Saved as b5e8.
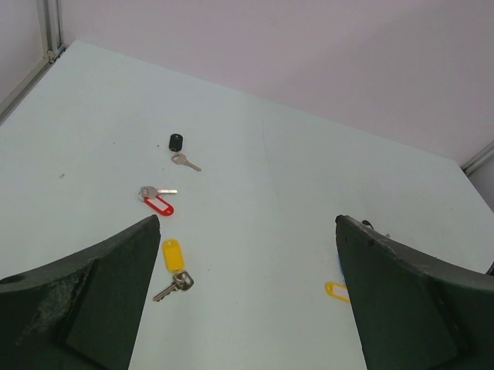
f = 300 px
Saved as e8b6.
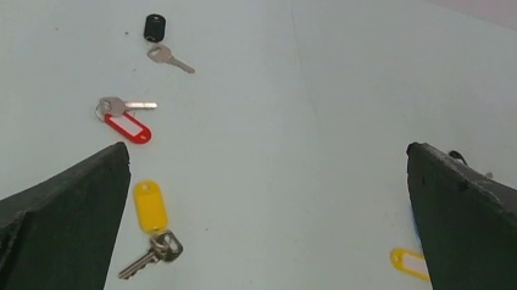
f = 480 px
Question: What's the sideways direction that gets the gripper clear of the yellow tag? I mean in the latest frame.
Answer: left

